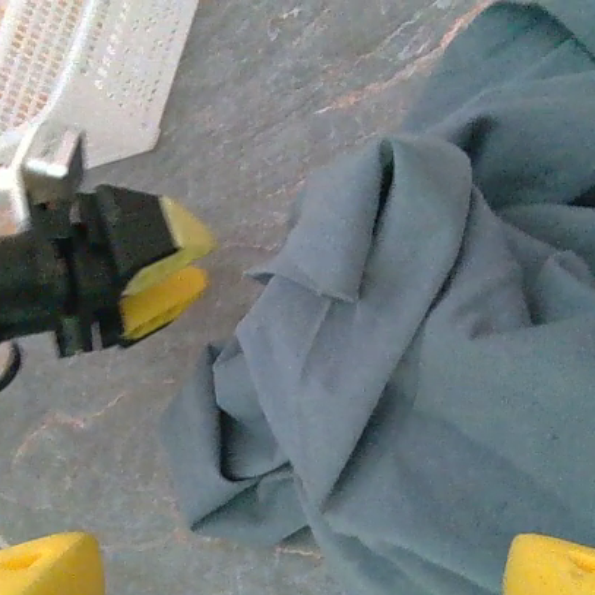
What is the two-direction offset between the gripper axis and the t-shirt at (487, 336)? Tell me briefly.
Translate 5.4 centimetres right and 0.1 centimetres up.
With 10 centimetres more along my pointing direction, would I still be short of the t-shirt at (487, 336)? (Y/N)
N
